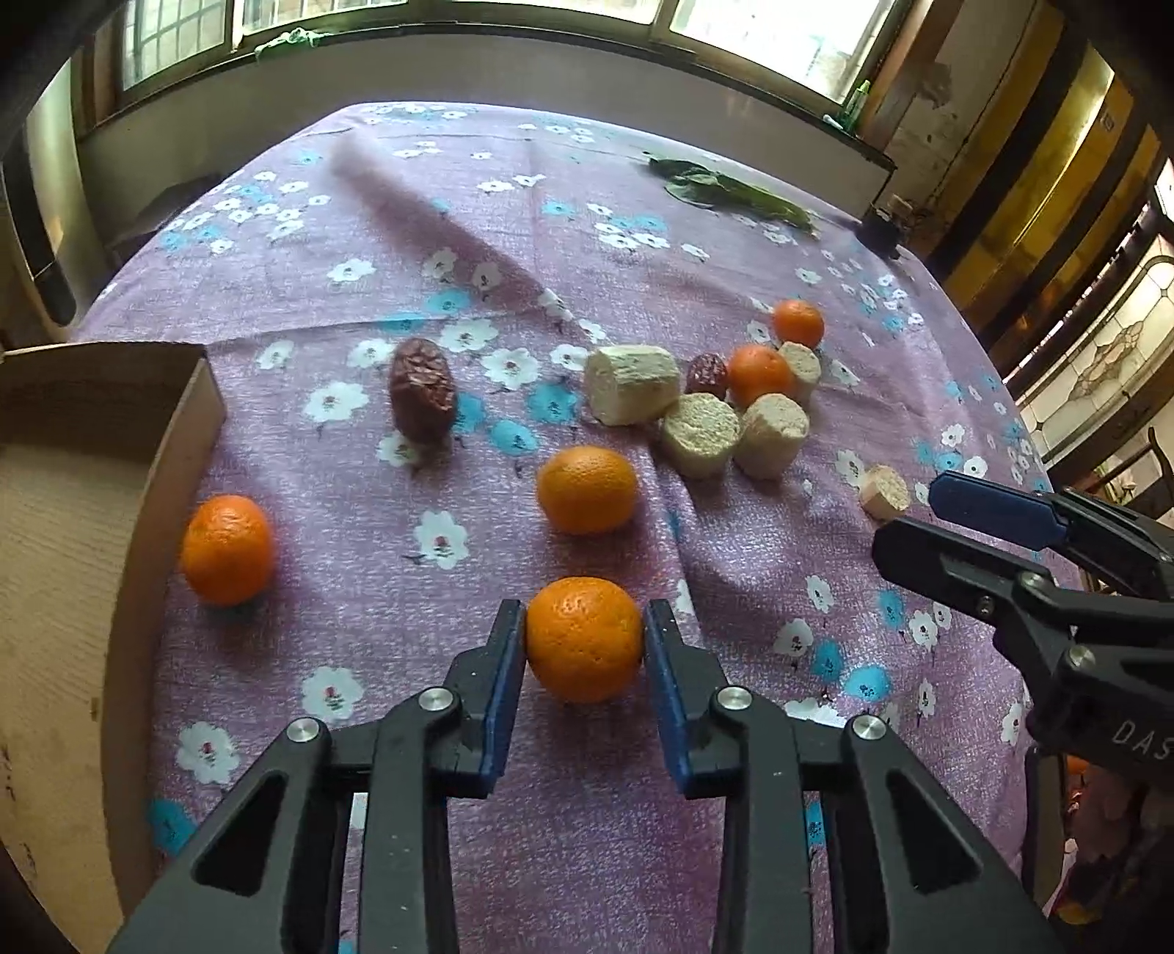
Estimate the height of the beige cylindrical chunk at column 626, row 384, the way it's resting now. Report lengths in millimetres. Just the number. 32
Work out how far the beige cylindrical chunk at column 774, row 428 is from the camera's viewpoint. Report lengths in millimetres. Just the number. 170
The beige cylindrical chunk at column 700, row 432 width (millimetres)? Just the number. 30
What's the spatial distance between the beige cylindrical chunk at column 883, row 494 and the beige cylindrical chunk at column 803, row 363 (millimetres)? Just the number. 81
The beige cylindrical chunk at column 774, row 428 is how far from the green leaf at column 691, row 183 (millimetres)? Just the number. 322
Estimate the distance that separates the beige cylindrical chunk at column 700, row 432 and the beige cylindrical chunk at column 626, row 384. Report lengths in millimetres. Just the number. 35
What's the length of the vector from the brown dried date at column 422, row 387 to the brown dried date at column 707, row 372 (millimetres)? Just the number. 120
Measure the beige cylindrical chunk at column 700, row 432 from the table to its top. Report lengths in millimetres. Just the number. 23
